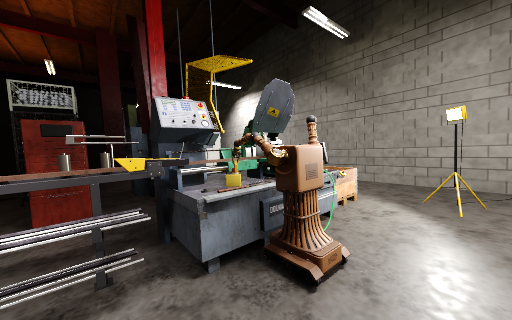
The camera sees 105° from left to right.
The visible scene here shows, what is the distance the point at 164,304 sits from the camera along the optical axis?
4.052 feet

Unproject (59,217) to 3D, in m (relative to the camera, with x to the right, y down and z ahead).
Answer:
(-2.734, 0.800, 2.761)

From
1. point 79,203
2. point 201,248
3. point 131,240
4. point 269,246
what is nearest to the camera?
point 201,248

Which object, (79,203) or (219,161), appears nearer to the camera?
(219,161)

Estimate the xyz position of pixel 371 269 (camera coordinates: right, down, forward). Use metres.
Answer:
(0.862, 0.817, 1.481)

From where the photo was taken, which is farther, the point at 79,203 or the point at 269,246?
the point at 79,203

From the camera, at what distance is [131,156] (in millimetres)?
4434

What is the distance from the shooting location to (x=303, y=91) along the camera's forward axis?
622.3 centimetres

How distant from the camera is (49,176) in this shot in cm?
136.4

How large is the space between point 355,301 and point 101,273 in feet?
4.806

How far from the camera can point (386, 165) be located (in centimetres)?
458.7

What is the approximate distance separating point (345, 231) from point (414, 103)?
3.600 meters

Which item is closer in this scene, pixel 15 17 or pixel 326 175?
pixel 326 175

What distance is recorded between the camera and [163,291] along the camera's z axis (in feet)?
4.433

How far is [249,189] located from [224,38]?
779.0 centimetres

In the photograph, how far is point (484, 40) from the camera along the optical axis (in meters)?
3.325

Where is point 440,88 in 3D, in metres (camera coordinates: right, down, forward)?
(3.519, -1.364, 3.785)

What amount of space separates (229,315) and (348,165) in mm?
4959

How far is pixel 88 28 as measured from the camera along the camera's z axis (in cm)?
663.2

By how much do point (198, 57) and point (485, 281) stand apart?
33.950 ft

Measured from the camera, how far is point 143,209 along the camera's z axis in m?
3.359

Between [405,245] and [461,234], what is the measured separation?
2.263ft

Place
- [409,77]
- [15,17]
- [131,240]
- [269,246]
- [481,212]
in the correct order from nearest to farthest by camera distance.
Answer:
[269,246] → [131,240] → [481,212] → [409,77] → [15,17]
